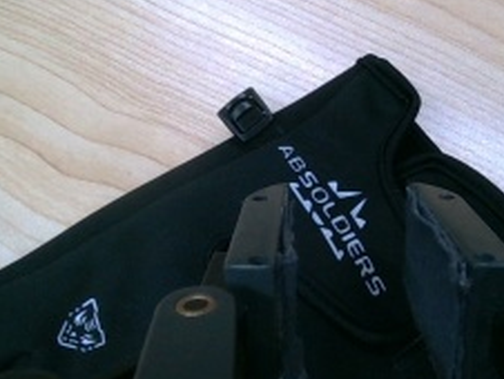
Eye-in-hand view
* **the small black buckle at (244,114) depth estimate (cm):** 16
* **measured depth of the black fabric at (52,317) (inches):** 5
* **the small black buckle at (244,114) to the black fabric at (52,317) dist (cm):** 8
